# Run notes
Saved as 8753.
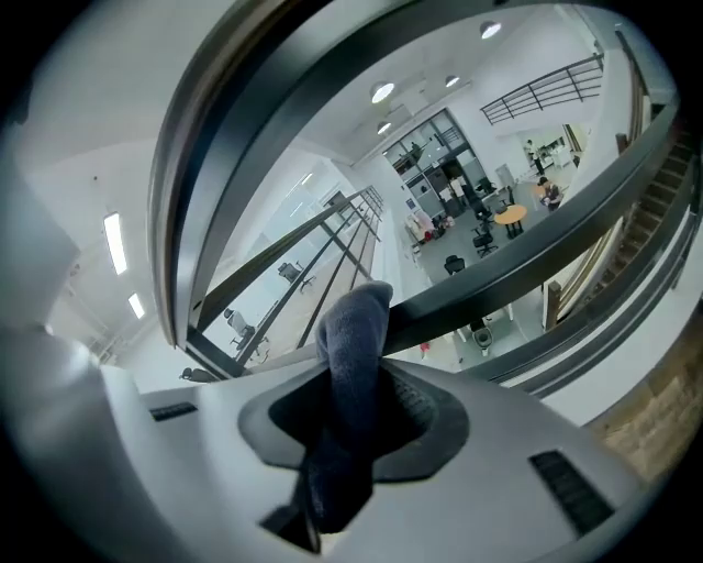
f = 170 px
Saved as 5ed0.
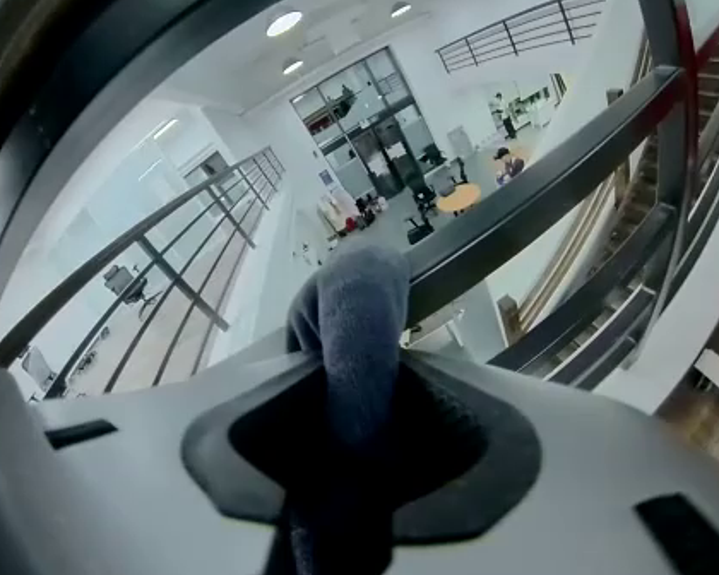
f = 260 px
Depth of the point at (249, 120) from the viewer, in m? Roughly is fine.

~6.2 metres

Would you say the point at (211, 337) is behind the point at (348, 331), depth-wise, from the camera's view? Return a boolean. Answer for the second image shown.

true

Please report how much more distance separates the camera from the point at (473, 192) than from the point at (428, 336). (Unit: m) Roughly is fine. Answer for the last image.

~1.1 metres

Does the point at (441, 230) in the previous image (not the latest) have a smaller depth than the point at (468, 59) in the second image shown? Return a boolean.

false

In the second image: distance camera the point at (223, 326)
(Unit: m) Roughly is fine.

~1.8 metres

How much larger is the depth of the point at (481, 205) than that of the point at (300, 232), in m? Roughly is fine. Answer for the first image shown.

~4.0 metres

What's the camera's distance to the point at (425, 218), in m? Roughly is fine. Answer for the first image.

~7.2 metres

